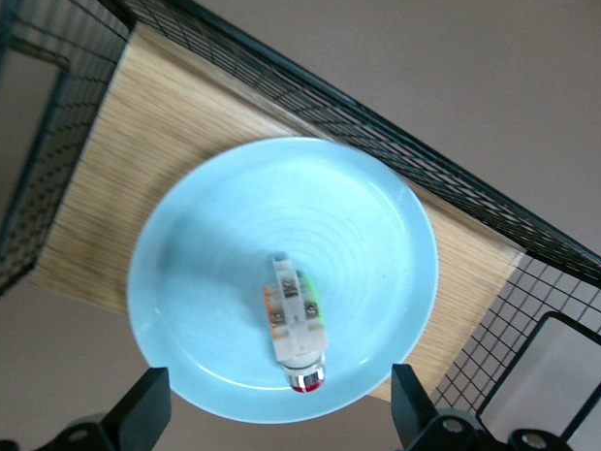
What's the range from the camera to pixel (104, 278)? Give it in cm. 21.8 centimeters
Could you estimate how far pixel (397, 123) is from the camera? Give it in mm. 393 millimeters
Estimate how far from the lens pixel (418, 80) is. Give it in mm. 384 millimeters
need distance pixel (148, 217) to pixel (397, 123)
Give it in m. 0.287 meters
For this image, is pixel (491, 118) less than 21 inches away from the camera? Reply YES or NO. YES
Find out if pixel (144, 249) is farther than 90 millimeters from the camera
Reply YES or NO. YES
